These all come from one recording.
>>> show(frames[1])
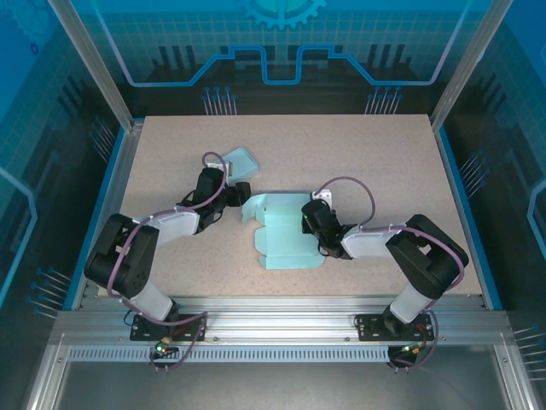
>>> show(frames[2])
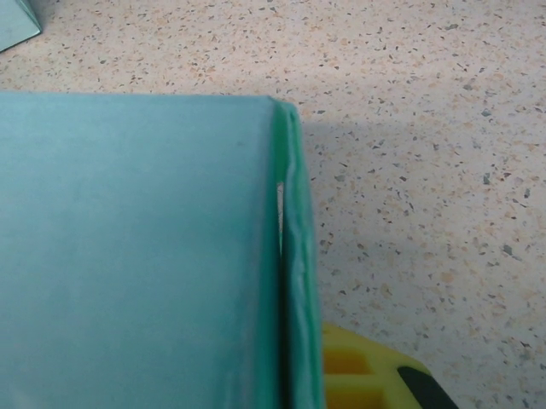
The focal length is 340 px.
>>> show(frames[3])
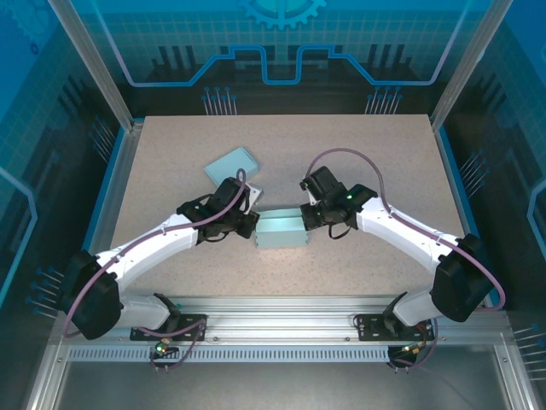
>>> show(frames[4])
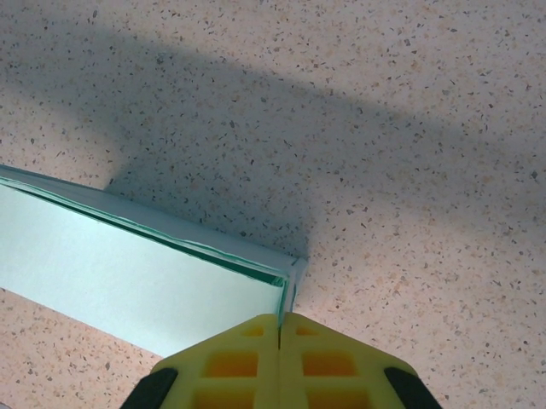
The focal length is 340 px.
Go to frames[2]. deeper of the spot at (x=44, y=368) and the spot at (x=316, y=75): The spot at (x=316, y=75).
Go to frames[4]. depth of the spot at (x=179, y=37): 23.4 cm.
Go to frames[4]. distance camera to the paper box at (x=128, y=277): 11.7 cm.
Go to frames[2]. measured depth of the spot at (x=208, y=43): 19.8 cm.
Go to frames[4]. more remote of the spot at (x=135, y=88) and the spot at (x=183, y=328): The spot at (x=135, y=88).
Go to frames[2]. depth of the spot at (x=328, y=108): 16.8 cm.
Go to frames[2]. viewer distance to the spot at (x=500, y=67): 16.8 cm.
